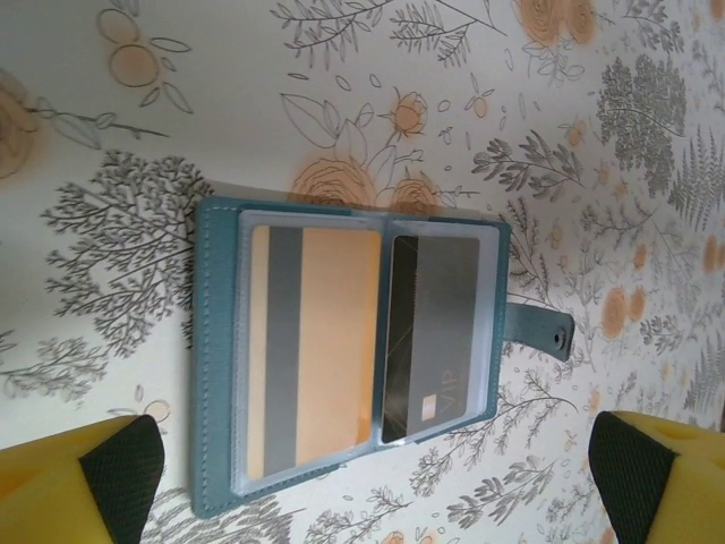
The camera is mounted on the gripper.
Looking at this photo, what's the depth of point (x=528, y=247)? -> ~250 millimetres
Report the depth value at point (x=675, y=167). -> ~372 millimetres
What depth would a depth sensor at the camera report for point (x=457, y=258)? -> ~199 millimetres
